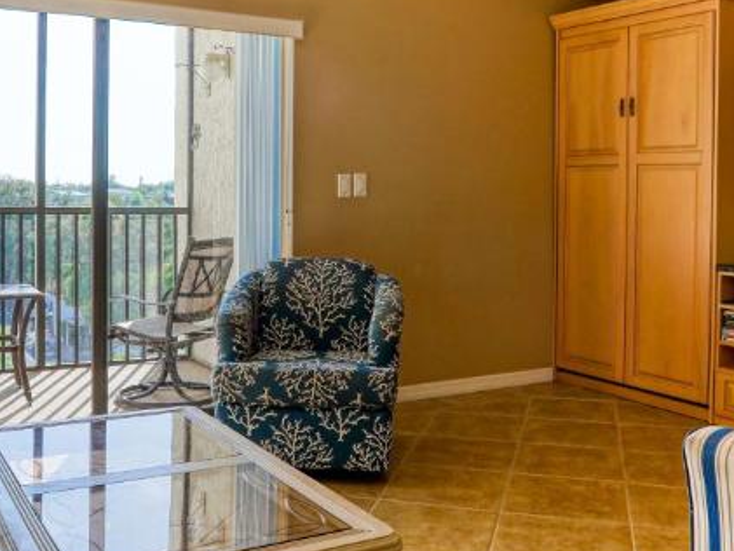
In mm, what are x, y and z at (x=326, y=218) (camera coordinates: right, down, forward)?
(-201, -290, 4409)

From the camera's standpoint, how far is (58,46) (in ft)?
12.7

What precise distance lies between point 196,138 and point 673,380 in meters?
2.67

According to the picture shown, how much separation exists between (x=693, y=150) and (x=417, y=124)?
1.37m

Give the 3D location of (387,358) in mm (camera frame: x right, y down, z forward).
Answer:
(80, 318, 3524)

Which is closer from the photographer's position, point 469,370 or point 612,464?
point 612,464

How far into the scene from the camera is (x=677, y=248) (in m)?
4.49

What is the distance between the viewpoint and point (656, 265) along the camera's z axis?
181 inches

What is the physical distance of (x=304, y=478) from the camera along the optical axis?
2159 mm

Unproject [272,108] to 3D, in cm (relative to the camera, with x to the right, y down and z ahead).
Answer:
(-46, -82, 431)

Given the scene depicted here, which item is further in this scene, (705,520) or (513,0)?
(513,0)

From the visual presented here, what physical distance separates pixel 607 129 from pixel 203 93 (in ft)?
7.09

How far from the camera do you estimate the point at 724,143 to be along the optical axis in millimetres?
4273

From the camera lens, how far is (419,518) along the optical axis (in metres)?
3.10

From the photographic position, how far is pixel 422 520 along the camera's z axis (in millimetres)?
3085

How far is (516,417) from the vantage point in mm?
4406

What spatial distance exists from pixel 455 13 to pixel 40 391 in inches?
114

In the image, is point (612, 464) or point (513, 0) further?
point (513, 0)

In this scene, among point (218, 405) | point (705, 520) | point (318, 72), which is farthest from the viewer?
point (318, 72)

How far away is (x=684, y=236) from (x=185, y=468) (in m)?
3.07

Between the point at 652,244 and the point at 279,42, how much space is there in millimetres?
2161

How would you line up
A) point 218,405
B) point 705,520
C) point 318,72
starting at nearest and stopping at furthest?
point 705,520, point 218,405, point 318,72

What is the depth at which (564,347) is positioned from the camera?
515 centimetres
